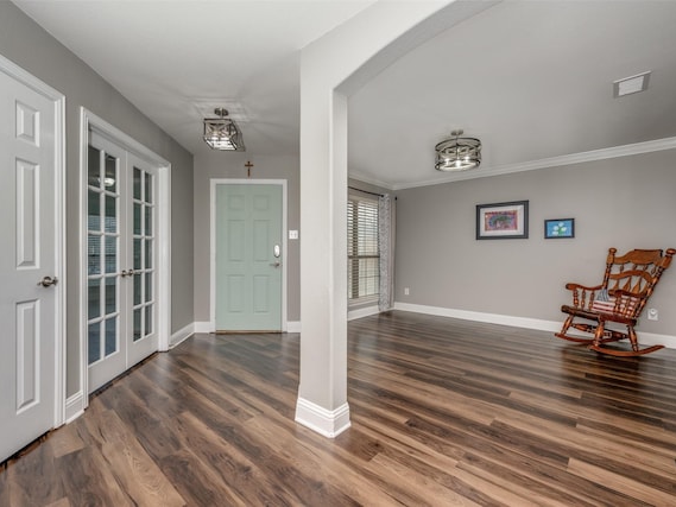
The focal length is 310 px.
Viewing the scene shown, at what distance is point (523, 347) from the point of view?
3.54 meters

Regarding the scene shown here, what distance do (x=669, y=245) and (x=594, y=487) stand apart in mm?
3559

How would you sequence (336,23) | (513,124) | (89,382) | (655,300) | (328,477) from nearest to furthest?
(328,477)
(336,23)
(89,382)
(513,124)
(655,300)

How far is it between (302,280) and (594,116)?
3.11 meters

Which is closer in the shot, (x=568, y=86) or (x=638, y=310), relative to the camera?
(x=568, y=86)

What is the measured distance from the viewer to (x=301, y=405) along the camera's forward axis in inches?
73.4

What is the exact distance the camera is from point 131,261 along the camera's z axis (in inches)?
103

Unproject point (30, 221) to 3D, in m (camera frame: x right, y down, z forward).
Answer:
(-1.68, -0.17, 1.57)

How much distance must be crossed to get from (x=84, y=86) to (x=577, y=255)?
5.38 m

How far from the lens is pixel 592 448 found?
5.64 ft

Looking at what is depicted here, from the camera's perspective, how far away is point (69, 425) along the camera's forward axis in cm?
176

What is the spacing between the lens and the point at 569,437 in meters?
1.81

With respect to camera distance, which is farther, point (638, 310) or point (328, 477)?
point (638, 310)

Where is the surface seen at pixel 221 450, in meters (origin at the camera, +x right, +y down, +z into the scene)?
(-0.62, 1.04, 1.58)

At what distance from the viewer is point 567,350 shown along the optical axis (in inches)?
136

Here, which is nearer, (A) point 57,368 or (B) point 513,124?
(A) point 57,368

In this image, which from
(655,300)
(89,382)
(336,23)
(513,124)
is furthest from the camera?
(655,300)

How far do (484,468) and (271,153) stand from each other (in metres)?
3.62

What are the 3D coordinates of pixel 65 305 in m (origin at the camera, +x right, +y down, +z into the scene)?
(-1.67, 0.32, 1.78)

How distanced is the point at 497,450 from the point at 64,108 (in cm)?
318

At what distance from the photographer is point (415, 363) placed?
2952mm

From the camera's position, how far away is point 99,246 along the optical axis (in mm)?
2236

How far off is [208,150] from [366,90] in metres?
2.18
